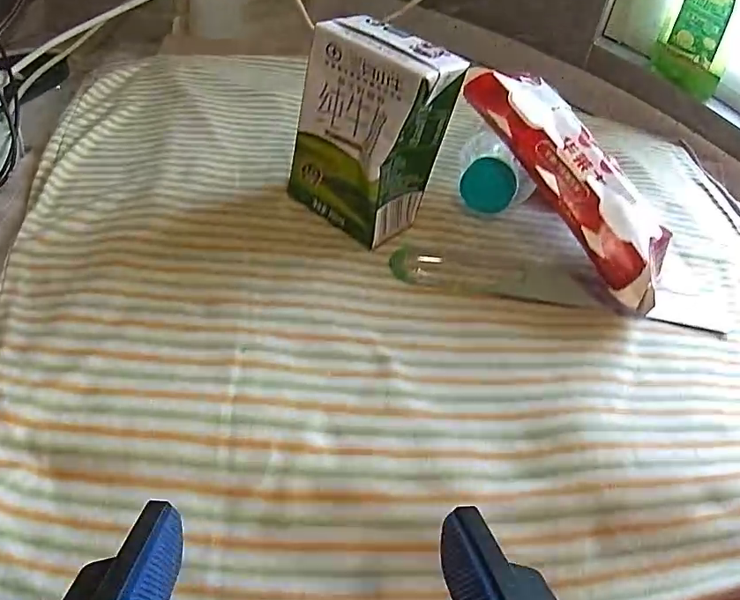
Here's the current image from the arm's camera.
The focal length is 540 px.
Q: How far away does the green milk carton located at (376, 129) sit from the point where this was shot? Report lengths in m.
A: 0.24
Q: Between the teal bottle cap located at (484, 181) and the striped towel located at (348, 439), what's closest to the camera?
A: striped towel
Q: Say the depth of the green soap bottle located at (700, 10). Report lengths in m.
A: 0.45
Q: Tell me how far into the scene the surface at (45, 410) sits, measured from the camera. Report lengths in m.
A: 0.17
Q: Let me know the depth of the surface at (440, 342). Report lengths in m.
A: 0.24
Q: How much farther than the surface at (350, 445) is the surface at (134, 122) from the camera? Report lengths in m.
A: 0.13
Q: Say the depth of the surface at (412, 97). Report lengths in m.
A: 0.22
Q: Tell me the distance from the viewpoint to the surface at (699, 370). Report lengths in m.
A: 0.25
